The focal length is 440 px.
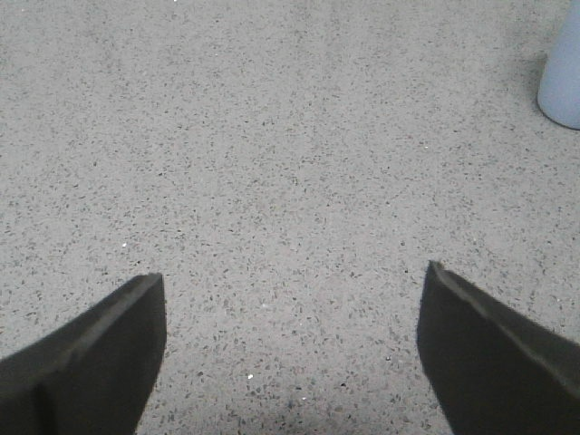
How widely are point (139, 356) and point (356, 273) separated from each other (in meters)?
0.192

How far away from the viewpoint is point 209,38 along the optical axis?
0.417 metres

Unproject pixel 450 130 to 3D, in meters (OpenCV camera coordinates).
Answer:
(0.126, -0.052, 0.351)

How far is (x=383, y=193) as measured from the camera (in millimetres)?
311

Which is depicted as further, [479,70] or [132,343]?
[479,70]

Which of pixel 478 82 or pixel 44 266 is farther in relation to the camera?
pixel 478 82

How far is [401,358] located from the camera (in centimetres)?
24.3

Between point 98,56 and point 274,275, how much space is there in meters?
0.267

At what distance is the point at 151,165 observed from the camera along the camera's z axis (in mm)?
323

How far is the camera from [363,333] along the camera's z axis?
251 millimetres

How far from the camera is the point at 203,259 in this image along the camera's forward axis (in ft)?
0.909

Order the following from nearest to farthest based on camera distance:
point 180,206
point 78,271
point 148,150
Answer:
point 78,271 < point 180,206 < point 148,150

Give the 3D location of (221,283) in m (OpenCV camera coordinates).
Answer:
(-0.042, 0.052, 0.268)

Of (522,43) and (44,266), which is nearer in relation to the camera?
(44,266)

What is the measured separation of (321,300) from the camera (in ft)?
0.860

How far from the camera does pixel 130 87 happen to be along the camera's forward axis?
0.373 metres

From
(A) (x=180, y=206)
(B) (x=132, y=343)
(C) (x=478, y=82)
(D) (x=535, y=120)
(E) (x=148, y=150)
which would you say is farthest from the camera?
(C) (x=478, y=82)

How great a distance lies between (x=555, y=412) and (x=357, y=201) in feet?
0.796

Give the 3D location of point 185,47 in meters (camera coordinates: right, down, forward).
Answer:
(-0.096, -0.137, 0.408)

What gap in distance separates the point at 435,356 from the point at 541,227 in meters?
0.235

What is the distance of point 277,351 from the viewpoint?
244 mm

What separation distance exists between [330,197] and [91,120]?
0.197 metres

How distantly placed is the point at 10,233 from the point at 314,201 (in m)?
0.197
